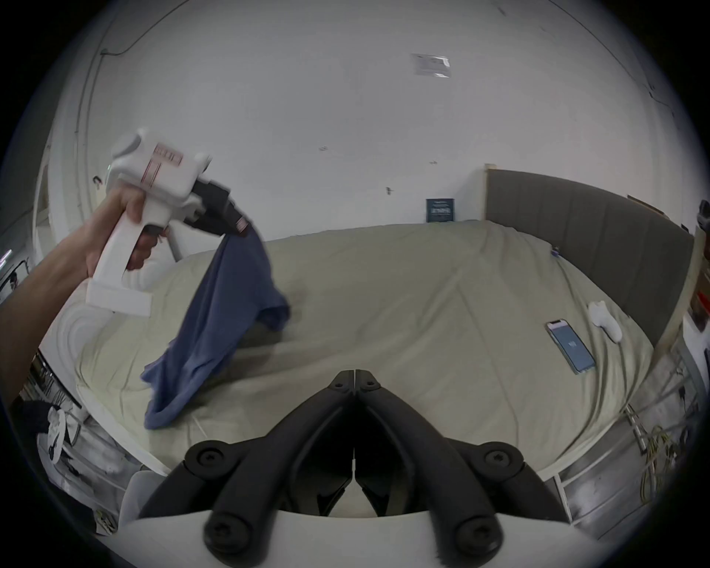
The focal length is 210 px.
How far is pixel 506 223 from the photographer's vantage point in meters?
0.840

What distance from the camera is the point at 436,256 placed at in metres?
0.666

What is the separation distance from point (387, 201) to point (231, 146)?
40.90 inches

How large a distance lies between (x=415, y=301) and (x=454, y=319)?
0.102m

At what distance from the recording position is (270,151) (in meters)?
1.001

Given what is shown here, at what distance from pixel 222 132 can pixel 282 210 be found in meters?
0.691

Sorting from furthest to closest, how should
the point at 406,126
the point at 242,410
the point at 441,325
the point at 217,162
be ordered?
1. the point at 217,162
2. the point at 406,126
3. the point at 441,325
4. the point at 242,410

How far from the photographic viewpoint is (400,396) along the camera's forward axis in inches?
11.05

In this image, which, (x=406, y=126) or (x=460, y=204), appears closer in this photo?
(x=406, y=126)

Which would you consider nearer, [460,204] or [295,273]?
[295,273]

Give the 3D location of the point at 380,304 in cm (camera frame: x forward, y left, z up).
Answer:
(48.2, -5.9, -4.6)

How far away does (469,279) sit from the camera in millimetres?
516

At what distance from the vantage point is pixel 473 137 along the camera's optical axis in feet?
2.992

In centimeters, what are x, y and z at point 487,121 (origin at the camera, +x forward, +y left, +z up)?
(84.5, -79.9, 98.6)

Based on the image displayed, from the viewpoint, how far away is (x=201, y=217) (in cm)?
23.7

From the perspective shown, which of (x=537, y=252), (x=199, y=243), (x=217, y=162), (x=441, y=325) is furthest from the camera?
(x=199, y=243)

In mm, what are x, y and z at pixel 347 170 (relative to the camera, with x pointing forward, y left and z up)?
(1068, 42, 638)

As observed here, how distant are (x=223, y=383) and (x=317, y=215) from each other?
3.495 feet

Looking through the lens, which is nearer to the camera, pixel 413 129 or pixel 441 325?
pixel 441 325

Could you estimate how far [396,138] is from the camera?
3.174ft

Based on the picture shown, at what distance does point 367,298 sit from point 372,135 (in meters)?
0.969

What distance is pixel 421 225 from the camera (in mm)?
1046

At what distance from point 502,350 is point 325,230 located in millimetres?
1029
